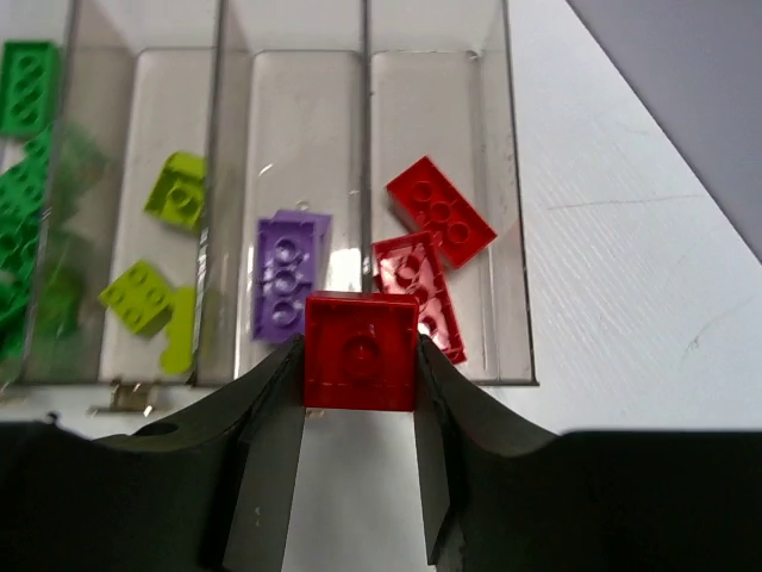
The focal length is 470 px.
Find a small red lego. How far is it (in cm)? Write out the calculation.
Location: (361, 334)
Edges: (359, 409), (362, 295)
Apparent span = sqrt((362 - 359)^2 + (409 - 295)^2) = 114 px
Physical span: about 3.2 cm
Depth = focal length * physical span / apparent span = 470 * 3.2 / 114 = 13.2 cm
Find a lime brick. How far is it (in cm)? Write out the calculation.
Location: (138, 297)
Edges: (121, 320), (162, 279)
Apparent span = sqrt((162 - 121)^2 + (320 - 279)^2) = 58 px
Physical span: about 3.1 cm
Depth = focal length * physical span / apparent span = 470 * 3.1 / 58 = 25.1 cm
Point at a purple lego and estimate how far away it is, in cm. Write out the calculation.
Location: (287, 249)
Edges: (256, 279), (314, 283)
Apparent span = sqrt((314 - 256)^2 + (283 - 279)^2) = 58 px
Physical span: about 3.0 cm
Depth = focal length * physical span / apparent span = 470 * 3.0 / 58 = 24.3 cm
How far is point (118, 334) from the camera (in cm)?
27.4
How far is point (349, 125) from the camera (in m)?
0.304
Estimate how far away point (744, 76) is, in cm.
30.6
